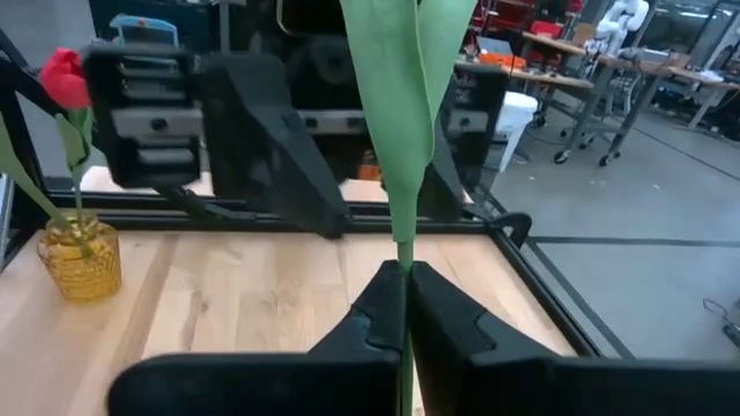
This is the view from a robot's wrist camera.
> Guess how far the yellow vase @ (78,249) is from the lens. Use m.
Roughly 0.407 m from the viewpoint.
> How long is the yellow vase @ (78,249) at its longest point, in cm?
Around 10.3 cm long.
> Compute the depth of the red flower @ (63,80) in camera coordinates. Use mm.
247 mm from the camera.
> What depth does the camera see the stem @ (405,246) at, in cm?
The camera is 10.5 cm from the stem @ (405,246).
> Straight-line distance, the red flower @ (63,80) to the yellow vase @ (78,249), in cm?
~23.7 cm
